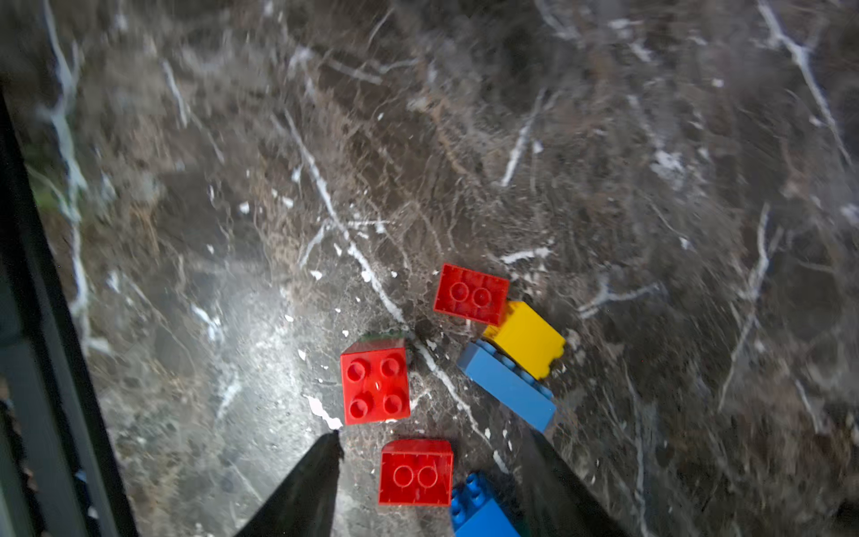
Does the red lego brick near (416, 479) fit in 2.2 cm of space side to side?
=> no
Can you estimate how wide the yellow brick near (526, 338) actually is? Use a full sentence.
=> To grasp the yellow brick near (526, 338), the gripper must open about 4.1 cm.
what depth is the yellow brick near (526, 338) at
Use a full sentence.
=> The distance between the lens and the yellow brick near (526, 338) is 20.0 cm.
